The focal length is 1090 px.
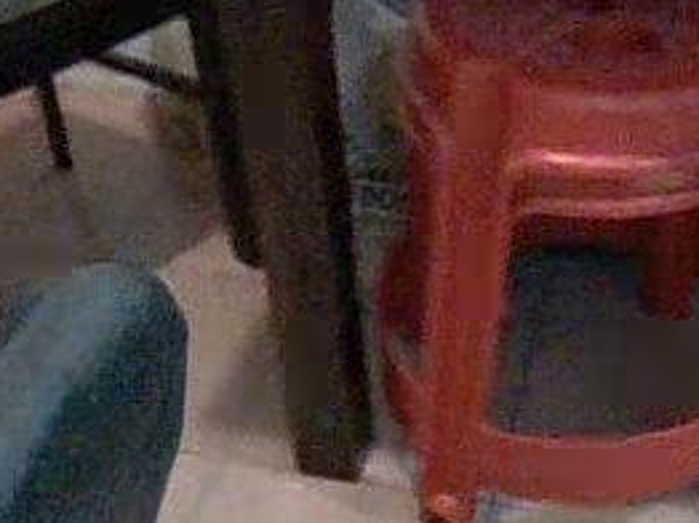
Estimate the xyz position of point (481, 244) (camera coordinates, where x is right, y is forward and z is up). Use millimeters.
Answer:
(98, 790, 12)

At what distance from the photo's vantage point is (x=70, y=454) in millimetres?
76

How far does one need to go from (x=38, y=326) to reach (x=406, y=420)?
2.955 ft

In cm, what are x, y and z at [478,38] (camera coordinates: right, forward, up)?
(9.5, 78.3, 16.1)

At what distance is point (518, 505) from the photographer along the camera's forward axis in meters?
1.00

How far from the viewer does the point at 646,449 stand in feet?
2.84

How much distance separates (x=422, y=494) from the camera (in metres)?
0.95

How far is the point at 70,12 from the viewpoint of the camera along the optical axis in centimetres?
99.0

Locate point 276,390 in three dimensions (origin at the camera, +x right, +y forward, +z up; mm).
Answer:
(-74, 1155, -137)

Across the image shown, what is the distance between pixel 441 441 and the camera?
0.91 meters

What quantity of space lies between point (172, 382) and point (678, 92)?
675mm

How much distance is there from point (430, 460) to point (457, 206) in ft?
0.82

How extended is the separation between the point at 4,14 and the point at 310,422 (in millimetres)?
446

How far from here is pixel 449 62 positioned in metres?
0.77

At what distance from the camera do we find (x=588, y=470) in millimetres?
876

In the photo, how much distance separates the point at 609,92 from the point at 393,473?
0.48 m

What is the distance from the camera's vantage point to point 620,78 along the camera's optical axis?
73.2cm
